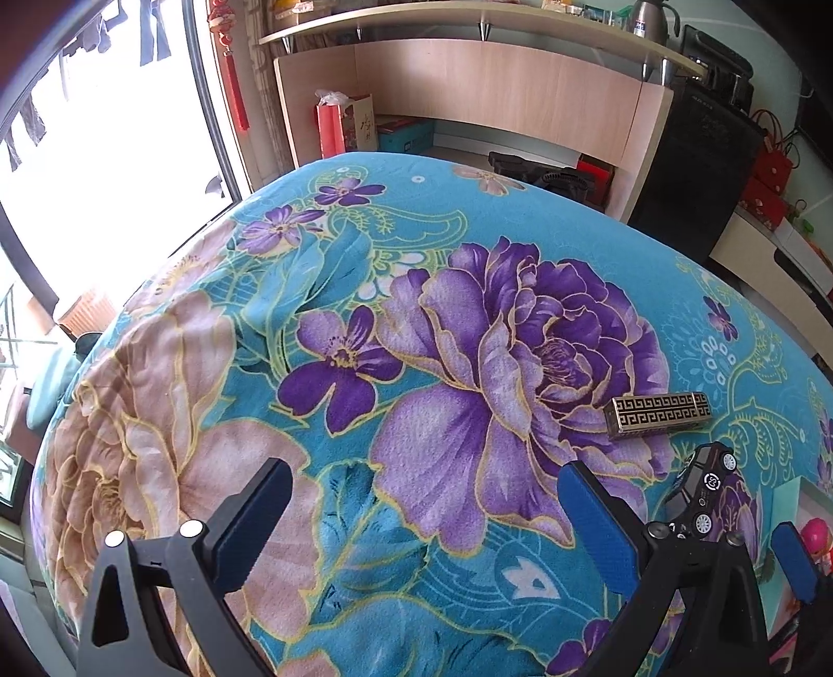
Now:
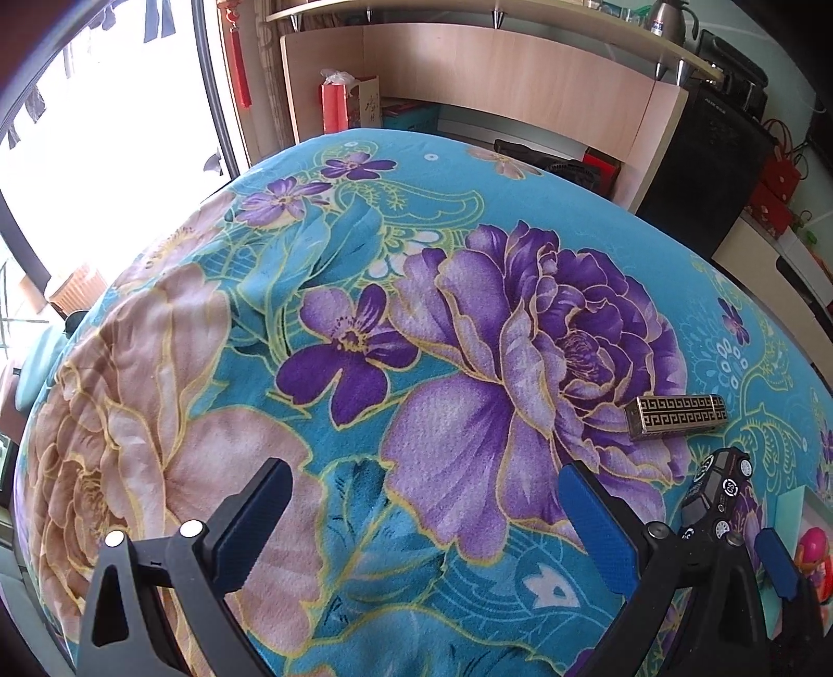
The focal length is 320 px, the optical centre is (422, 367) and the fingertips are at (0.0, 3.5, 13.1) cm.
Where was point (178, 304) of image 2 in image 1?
[187, 328]
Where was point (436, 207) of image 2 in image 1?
[422, 229]
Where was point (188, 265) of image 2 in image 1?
[195, 292]
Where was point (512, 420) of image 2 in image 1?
[490, 424]
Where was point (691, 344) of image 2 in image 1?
[674, 344]
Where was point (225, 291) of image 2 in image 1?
[230, 316]
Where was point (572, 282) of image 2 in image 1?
[551, 293]
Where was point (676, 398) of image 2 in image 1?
[655, 397]
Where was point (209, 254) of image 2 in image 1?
[214, 282]
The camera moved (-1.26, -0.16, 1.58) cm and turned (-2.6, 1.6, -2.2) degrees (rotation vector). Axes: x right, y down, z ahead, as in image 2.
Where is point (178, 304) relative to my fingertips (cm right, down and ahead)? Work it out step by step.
Match in image 1: (187, 328)
Lens distortion: too large to triangulate
Estimated depth ~ 14.7 cm
Right of the camera ~ -14.5 cm
Down from the camera ~ -3.8 cm
Offset = (right, down, depth) - fingertips = (-14.5, -3.8, 14.7) - (0.0, 3.5, 13.1) = (-14.5, -7.3, 1.6) cm
Between the fingers? no
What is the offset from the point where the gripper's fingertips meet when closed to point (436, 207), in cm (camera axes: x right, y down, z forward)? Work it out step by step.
Match in image 1: (422, 229)
Lens distortion: too large to triangulate
Estimated depth ~ 21.2 cm
Right of the camera ~ 1.0 cm
Down from the camera ~ -11.6 cm
Offset = (right, down, depth) - fingertips = (1.0, -11.6, 21.2) - (0.0, 3.5, 13.1) = (1.0, -15.1, 8.1) cm
Between the fingers? no
